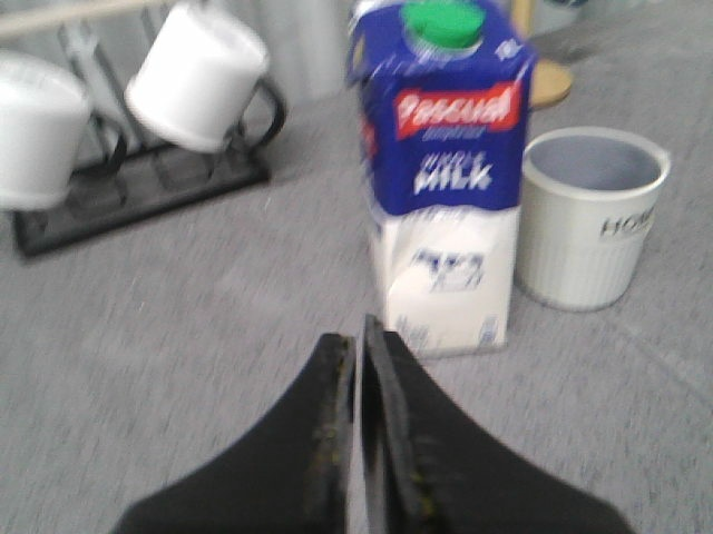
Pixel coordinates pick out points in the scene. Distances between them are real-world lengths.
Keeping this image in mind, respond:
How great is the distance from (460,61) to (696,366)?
0.778 feet

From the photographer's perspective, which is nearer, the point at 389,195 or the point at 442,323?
the point at 389,195

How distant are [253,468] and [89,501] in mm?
283

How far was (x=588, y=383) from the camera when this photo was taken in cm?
32.3

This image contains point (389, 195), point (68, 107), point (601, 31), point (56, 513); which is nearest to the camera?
point (389, 195)

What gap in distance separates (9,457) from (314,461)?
33.0cm

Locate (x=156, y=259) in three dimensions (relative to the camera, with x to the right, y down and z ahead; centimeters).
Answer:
(-16.5, 1.4, 45.0)

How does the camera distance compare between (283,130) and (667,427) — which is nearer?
(667,427)

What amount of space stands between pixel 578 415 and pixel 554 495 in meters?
0.274

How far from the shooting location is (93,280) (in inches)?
17.10

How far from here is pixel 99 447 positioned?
12.48 inches

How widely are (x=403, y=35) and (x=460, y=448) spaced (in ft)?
0.686

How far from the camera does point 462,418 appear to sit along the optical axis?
8.1 cm

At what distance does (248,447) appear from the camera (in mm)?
72

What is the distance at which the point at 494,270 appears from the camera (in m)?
0.297

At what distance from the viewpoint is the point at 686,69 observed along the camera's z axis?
25.45 inches

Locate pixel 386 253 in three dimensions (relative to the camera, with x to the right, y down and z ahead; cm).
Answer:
(1.5, 0.6, 28.8)

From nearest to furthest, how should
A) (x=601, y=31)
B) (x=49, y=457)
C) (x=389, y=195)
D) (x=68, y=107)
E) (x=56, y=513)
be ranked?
(x=389, y=195) → (x=56, y=513) → (x=49, y=457) → (x=68, y=107) → (x=601, y=31)

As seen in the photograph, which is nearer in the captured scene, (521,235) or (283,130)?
(521,235)

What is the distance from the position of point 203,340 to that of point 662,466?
28.2 cm

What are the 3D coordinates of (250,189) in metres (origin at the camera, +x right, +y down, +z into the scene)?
(-0.103, -0.050, 0.522)

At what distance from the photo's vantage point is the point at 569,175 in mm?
365

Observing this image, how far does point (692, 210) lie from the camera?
44.0 centimetres
